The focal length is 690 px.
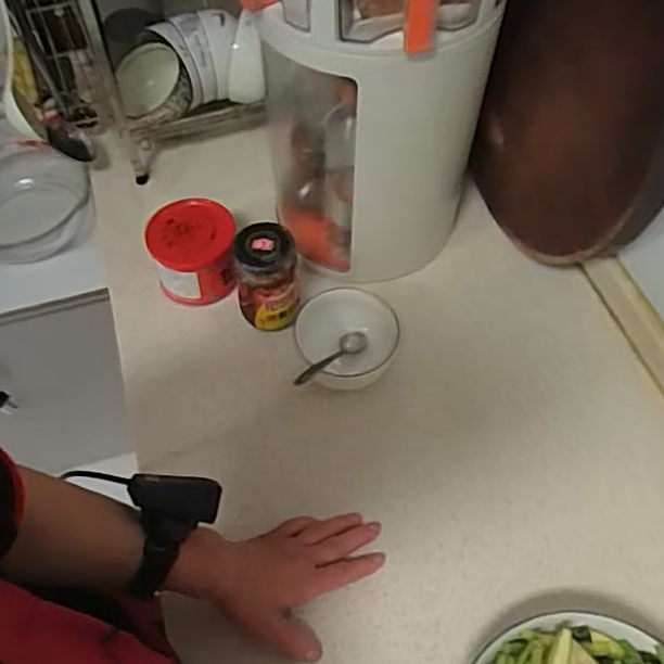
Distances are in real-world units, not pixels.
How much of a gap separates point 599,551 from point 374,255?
0.379 m

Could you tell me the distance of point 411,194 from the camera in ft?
2.367

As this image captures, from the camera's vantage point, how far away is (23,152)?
862mm

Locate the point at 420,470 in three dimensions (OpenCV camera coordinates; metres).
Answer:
(0.089, 0.140, 0.699)

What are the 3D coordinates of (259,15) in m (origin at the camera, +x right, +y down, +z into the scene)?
(-0.059, -0.258, 0.564)

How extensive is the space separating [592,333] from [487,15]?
376 millimetres

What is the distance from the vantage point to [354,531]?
2.131 feet

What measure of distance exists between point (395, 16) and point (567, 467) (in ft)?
1.501

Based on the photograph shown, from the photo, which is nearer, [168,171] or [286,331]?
[286,331]

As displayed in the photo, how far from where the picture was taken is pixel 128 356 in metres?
0.732

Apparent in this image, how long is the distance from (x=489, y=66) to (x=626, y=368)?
1.164 ft

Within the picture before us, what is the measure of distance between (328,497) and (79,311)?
0.405 meters

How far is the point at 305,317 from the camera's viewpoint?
744 mm

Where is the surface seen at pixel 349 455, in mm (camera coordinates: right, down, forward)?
(18, 125, 704)

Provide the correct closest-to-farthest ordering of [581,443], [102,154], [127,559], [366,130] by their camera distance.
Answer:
[127,559]
[366,130]
[581,443]
[102,154]

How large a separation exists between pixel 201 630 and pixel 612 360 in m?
0.510

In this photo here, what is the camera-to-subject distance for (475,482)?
694mm

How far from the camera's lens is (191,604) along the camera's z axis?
1.879ft

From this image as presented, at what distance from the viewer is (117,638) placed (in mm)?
345

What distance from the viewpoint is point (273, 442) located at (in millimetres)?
710

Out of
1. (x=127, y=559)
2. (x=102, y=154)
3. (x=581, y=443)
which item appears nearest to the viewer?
(x=127, y=559)

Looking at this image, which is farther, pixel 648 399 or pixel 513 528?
pixel 648 399

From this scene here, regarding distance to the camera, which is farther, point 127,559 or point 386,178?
point 386,178
